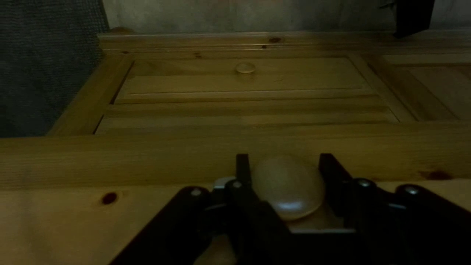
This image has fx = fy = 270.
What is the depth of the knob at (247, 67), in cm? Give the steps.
True span ≈ 4.5 cm
Edge pixels: (235, 67), (255, 67)
Apparent span = 255 - 235 = 20 px
Depth = focal length · true span / apparent span = 270 · 4.5 / 20 = 60.8 cm
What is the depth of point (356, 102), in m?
0.519
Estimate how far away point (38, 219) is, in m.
0.168
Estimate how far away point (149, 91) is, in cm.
53.9
